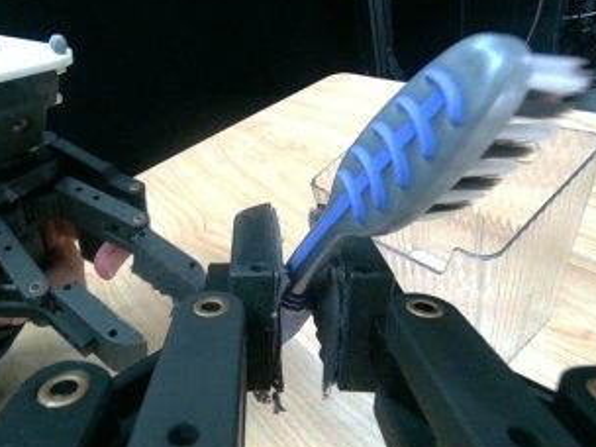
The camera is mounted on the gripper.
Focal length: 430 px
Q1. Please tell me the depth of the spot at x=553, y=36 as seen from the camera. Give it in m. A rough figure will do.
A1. Estimated at 1.36 meters.

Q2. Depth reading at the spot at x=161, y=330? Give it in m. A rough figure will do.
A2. Maybe 0.32 meters.

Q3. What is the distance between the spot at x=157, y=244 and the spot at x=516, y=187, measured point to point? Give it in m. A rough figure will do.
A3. My estimate is 0.20 meters.

